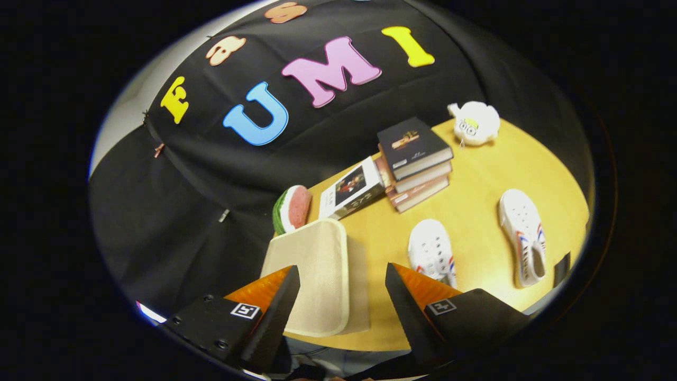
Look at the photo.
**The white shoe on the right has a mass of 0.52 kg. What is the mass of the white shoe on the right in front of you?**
The white shoe on the right has a mass of 0.52 kg.

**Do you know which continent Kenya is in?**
Kenya is in Africa.

**So how far away from us is the point at x=403, y=150 in this picture? Use m.**
0.467 meters

**I want to know how far the point at x=236, y=224 is from the camera. Use m.**
1.044 meters

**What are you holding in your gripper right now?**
I'm not holding anything; my gripper is open and empty.

**Tell me which of the spot at pixel x=317, y=275 and the spot at pixel x=476, y=180 is more distant from the lens.**
The spot at pixel x=476, y=180

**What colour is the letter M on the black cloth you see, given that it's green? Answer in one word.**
Pink

**Find the distance between the spot at pixel x=317, y=275 and the point at x=250, y=190. Use m.**
0.990 meters

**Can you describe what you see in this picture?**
A wooden table with a pair of white shoes, some books, a beige bin or tray and a couple of soft-looking items stands in front of a black cloth decorated with colourful letters.

